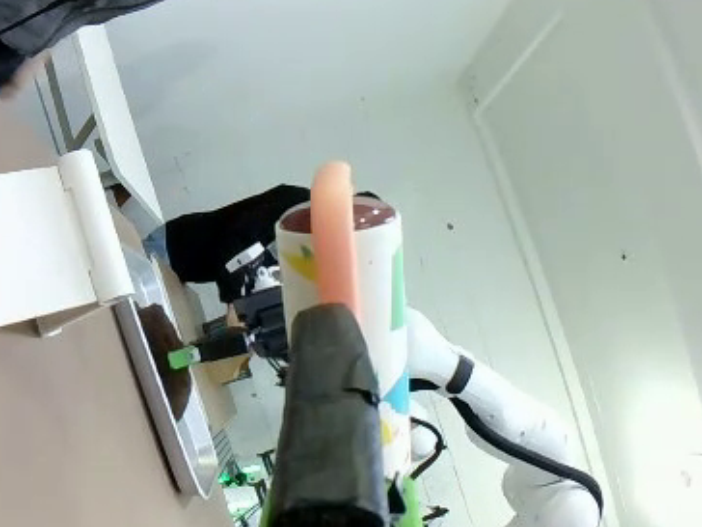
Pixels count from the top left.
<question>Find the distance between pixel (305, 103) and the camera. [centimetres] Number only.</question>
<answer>423.5</answer>
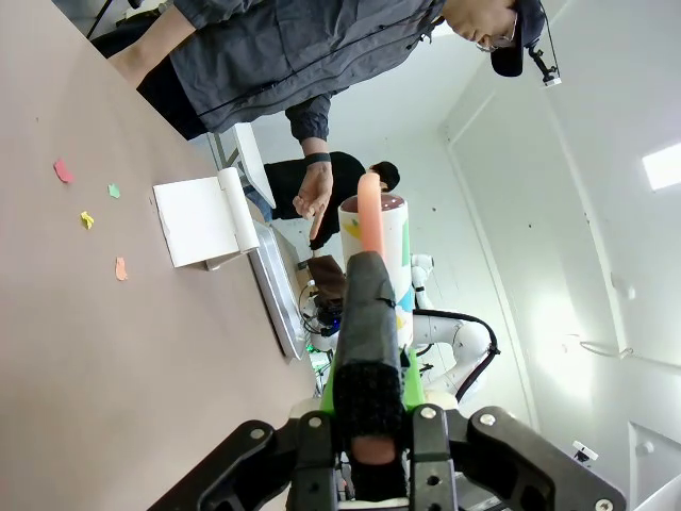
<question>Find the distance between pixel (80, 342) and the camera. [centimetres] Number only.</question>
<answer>20.7</answer>
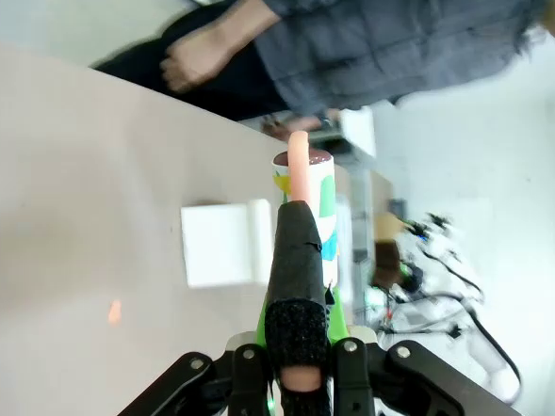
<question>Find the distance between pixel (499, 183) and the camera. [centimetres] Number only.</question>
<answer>338.7</answer>
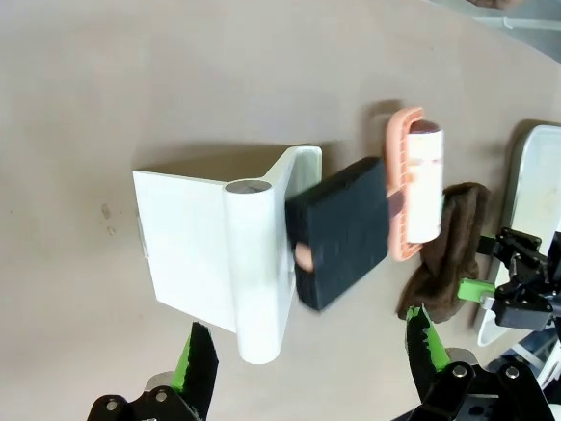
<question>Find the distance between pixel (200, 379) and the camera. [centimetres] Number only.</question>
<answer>10.8</answer>
